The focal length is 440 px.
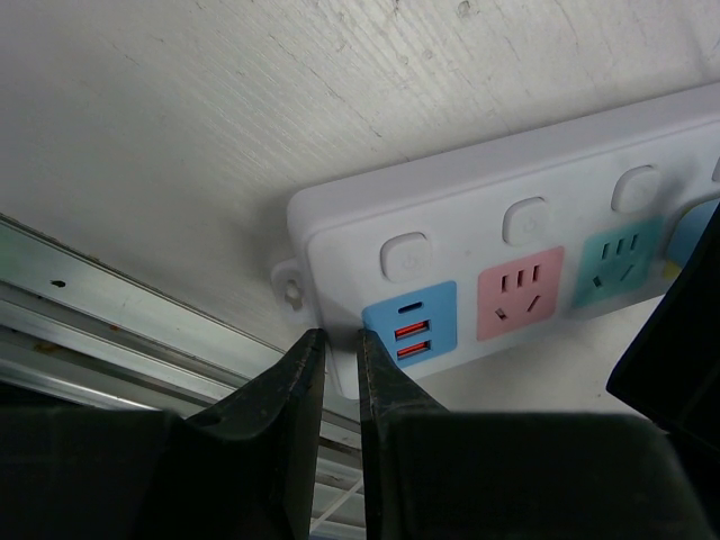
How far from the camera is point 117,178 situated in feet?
0.422

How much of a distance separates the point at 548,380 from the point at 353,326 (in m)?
0.166

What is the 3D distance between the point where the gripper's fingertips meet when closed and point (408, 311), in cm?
2.5

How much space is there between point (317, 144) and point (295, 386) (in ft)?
0.252

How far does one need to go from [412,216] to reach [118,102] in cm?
8.7

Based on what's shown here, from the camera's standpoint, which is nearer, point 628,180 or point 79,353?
point 628,180

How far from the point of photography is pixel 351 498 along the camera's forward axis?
274 millimetres

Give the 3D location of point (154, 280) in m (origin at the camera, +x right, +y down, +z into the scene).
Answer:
(-0.067, 0.002, 0.151)

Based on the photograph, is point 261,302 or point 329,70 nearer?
point 329,70

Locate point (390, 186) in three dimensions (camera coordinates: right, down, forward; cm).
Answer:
(1.2, -2.7, 13.6)

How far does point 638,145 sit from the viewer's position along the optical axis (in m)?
0.138

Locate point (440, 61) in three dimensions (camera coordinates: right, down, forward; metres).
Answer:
(0.027, -0.065, 0.135)

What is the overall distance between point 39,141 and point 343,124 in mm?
85

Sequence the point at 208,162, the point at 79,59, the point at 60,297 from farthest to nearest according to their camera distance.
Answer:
the point at 60,297
the point at 208,162
the point at 79,59

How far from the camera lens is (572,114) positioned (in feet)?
0.521

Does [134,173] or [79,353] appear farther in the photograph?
[79,353]

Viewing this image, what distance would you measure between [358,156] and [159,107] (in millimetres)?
61

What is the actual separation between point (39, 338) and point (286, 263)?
0.097m

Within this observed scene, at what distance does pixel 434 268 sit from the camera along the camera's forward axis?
0.467ft

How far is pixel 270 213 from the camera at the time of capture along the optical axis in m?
0.149

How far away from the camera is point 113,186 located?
0.130 m

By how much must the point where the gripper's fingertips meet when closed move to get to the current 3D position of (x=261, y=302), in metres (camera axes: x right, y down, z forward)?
(-0.029, -0.006, 0.019)

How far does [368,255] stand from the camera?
0.438ft

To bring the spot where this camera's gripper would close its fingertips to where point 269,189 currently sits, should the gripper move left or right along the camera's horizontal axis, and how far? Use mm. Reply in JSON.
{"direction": "left", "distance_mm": 21}

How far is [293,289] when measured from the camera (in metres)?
0.158

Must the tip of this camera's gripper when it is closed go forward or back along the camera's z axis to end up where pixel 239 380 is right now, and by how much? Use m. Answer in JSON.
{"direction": "back", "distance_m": 0.053}

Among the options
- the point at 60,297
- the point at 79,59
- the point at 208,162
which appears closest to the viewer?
the point at 79,59
